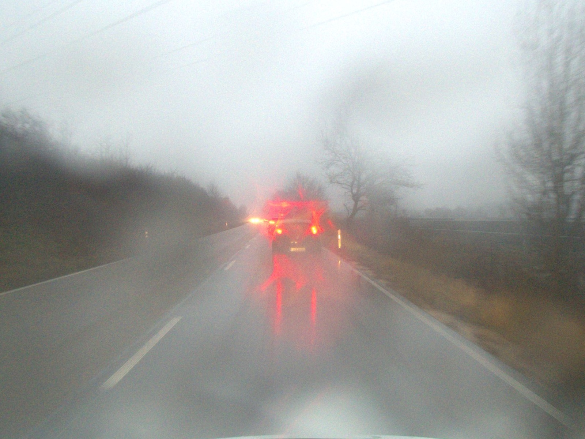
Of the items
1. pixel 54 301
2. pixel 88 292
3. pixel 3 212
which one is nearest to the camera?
pixel 54 301

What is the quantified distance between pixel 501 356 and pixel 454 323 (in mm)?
2179

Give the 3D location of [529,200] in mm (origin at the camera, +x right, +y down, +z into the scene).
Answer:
(6555, -504, 16215)

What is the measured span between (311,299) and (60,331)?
11.4m

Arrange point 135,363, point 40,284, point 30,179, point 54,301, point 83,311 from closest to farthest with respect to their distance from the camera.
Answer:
point 135,363 < point 83,311 < point 54,301 < point 40,284 < point 30,179

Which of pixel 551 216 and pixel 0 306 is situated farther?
pixel 551 216

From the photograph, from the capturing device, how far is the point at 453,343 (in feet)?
24.2

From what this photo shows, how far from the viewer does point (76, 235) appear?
90.1 ft

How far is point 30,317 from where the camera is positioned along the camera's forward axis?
363 inches

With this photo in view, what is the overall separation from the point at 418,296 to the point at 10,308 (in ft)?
24.8

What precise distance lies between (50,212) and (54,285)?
13.2 metres

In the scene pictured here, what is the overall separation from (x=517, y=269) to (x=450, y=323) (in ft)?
39.8

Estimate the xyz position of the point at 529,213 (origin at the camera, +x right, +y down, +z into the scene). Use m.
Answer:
(6.50, -0.16, 16.08)

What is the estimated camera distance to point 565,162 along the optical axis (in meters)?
15.8

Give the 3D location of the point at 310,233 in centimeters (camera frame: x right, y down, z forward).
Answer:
(57, 44, 1872)

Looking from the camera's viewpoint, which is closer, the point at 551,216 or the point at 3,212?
the point at 551,216

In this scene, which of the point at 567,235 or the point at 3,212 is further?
the point at 3,212

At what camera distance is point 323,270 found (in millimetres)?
18505

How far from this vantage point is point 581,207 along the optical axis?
13.9 m

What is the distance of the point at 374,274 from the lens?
16392 mm

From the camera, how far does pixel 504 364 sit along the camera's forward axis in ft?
20.5

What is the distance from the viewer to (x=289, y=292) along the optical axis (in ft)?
60.9

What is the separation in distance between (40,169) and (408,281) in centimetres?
1835
